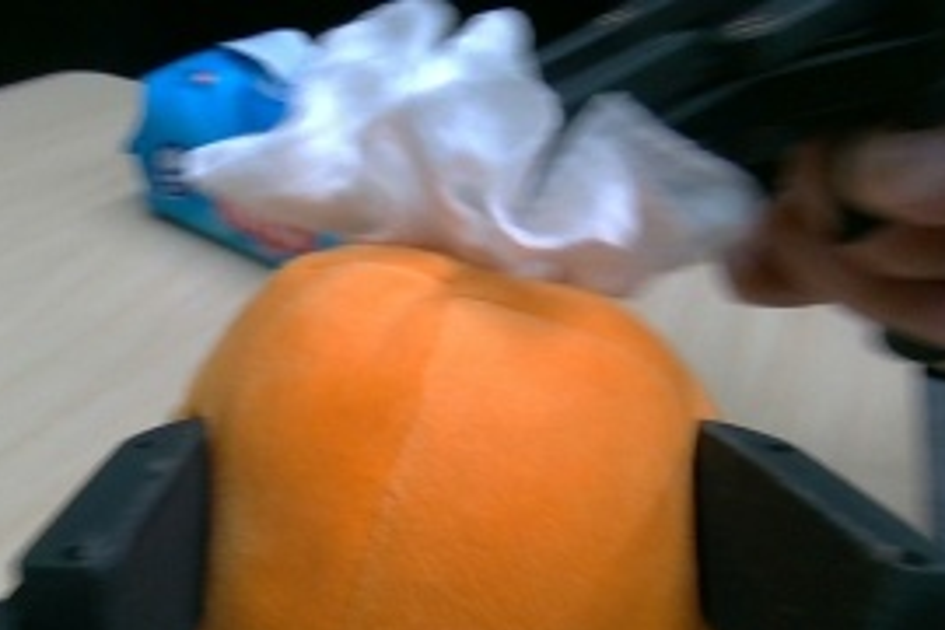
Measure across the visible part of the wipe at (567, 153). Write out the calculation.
Physical size ≈ 7.8 cm
Endpoints: (292, 97), (758, 193)
Size in the image = sqrt((758 - 292)^2 + (193 - 97)^2) = 476 px
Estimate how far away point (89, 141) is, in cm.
48.1
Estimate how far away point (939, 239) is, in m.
0.154
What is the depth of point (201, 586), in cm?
8.9
